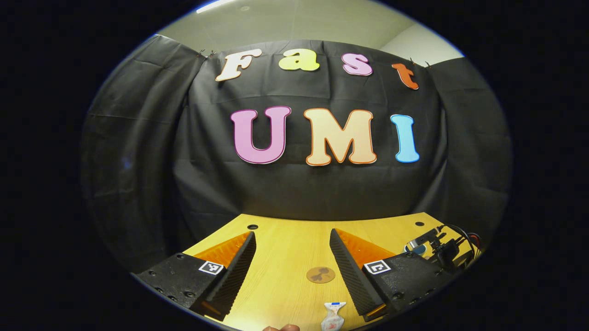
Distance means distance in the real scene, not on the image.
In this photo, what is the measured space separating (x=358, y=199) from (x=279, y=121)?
1.874ft

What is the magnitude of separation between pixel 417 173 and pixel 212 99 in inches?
47.11

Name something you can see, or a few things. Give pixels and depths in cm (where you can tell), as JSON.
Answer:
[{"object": "tube", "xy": [332, 316]}, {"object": "coaster", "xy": [320, 275], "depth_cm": 30.6}]

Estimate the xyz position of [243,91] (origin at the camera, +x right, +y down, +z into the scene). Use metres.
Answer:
(-0.266, -0.459, 0.638)

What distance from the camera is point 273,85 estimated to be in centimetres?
63.8

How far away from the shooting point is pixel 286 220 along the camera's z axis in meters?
0.691

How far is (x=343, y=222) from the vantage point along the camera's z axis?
65.1 cm

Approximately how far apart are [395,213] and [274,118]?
0.841m

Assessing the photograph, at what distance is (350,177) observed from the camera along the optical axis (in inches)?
25.91

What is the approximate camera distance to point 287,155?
0.673 meters

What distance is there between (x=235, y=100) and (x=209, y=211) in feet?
2.296

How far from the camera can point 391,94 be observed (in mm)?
565

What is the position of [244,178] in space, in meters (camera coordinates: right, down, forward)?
(-0.248, 0.053, 0.699)

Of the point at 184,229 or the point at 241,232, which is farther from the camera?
the point at 184,229

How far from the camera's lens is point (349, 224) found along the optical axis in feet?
2.037

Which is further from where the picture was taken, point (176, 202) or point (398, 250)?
point (176, 202)

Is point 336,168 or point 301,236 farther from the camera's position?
point 336,168

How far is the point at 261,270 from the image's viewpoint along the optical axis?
32.7cm
